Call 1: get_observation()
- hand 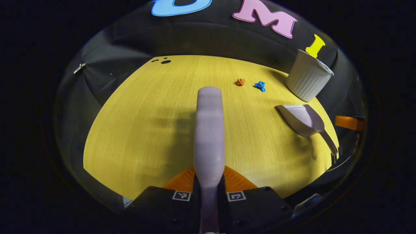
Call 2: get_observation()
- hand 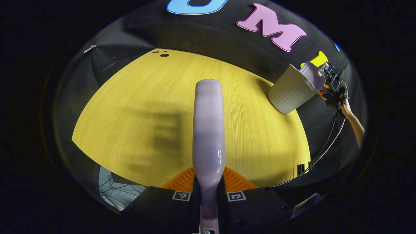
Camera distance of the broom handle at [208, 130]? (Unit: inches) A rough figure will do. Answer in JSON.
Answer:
{"answer_in": 4}
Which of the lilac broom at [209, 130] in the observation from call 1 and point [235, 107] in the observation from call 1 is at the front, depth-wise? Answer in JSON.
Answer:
{"answer": "lilac broom at [209, 130] in the observation from call 1"}
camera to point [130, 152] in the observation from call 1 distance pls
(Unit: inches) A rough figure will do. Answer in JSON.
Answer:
{"answer_in": 7}
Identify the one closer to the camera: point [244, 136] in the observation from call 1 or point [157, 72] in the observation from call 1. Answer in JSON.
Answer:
{"answer": "point [244, 136] in the observation from call 1"}
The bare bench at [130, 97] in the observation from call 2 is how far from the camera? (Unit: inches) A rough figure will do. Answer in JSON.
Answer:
{"answer_in": 9}
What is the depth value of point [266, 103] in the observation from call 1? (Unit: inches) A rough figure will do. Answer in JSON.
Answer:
{"answer_in": 12}
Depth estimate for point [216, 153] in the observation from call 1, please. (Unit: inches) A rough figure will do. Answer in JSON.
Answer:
{"answer_in": 4}
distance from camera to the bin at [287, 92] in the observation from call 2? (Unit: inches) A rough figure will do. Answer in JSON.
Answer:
{"answer_in": 14}
